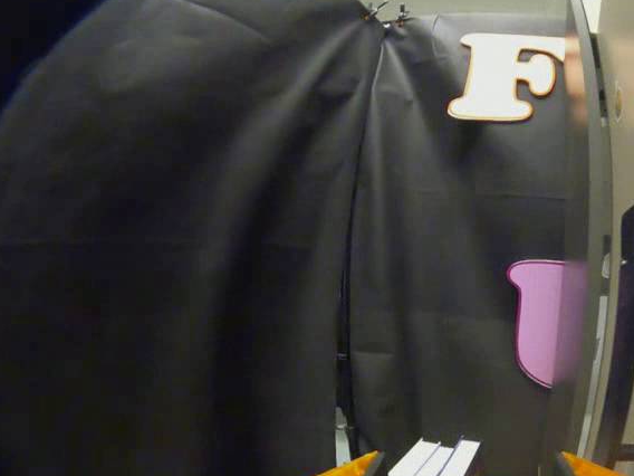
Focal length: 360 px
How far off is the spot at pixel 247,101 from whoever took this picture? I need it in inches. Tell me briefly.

Along the camera's viewing axis, the spot at pixel 247,101 is 21 in out.

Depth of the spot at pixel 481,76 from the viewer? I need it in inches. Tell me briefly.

The estimated depth of the spot at pixel 481,76 from the camera is 26 in.

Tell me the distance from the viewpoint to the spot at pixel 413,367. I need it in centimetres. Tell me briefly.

Relative to the camera, the spot at pixel 413,367 sits at a depth of 64 cm.

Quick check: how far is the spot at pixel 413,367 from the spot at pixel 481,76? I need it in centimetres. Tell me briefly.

distance from the spot at pixel 413,367 to the spot at pixel 481,76 is roughly 72 cm

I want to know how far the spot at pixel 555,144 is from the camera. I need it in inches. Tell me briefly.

From the lens, the spot at pixel 555,144 is about 22 in away.

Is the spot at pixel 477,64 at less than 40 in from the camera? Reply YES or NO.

YES.

